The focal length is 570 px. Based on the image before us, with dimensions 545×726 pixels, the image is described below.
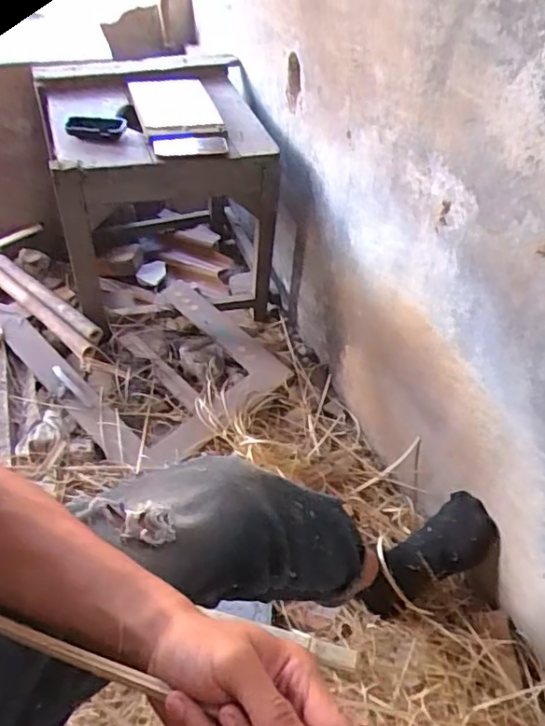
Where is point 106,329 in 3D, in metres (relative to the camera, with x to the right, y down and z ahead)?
(-0.374, -0.075, 1.296)

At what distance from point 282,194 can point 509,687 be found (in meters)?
0.96

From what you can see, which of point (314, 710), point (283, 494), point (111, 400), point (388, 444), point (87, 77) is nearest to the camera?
point (314, 710)

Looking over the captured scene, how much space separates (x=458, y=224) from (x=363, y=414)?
504 mm

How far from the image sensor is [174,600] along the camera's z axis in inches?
14.57

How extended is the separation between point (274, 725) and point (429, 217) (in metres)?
0.65

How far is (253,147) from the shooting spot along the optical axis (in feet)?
3.61

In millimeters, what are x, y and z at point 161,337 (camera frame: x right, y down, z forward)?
(-253, -59, 1312)

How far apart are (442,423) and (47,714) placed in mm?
633

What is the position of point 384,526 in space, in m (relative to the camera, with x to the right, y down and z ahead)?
(0.189, 0.275, 0.965)

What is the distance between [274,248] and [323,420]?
43.6 centimetres

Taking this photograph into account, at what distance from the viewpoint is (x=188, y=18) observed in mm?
1591

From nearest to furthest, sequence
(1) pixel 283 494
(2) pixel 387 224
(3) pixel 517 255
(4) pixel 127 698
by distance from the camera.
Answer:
(1) pixel 283 494 → (3) pixel 517 255 → (4) pixel 127 698 → (2) pixel 387 224

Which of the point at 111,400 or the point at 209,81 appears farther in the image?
the point at 209,81

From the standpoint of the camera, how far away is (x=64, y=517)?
1.431ft

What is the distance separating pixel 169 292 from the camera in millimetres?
1378

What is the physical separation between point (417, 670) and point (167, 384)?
0.69 metres

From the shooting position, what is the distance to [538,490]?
698mm

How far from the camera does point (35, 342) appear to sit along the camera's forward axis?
4.151 feet

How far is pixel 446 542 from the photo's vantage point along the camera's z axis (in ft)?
2.74

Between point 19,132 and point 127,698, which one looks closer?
point 127,698

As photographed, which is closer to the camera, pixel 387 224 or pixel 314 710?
pixel 314 710

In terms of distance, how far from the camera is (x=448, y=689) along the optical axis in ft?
2.47
